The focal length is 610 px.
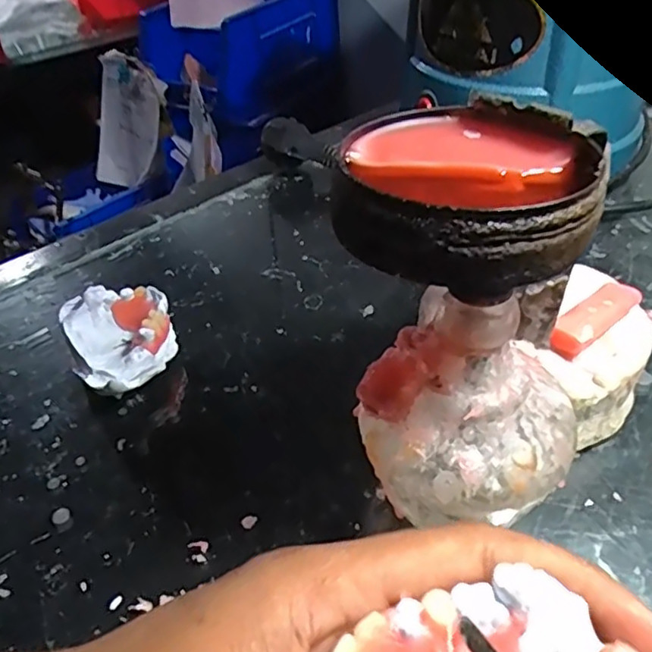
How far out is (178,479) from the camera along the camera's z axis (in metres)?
0.26

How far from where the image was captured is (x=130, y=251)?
1.276 ft

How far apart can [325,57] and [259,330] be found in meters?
0.51

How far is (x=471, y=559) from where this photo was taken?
13.7cm

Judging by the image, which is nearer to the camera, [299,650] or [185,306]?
[299,650]

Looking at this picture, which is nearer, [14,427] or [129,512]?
[129,512]

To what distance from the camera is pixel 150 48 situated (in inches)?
24.22

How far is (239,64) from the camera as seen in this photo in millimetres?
611

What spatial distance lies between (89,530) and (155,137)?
491 millimetres

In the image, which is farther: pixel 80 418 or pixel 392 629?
pixel 80 418

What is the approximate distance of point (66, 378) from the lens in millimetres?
299

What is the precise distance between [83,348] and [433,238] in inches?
8.39

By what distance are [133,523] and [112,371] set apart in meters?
0.07

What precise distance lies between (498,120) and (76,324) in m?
0.22

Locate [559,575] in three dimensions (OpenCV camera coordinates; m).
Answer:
(0.052, 0.056, 0.136)

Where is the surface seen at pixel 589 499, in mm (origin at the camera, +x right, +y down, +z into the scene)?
(104, 69, 240)

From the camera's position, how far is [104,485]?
254 mm

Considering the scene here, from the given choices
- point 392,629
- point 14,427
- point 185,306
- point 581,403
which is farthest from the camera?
point 185,306

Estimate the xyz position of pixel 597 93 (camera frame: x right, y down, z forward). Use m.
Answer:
(0.162, -0.139, 0.363)

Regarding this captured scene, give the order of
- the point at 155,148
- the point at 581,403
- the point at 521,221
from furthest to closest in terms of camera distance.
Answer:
the point at 155,148
the point at 581,403
the point at 521,221

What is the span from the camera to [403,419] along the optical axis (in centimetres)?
20.2

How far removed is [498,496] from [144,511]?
5.51 inches

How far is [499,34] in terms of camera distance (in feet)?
1.15
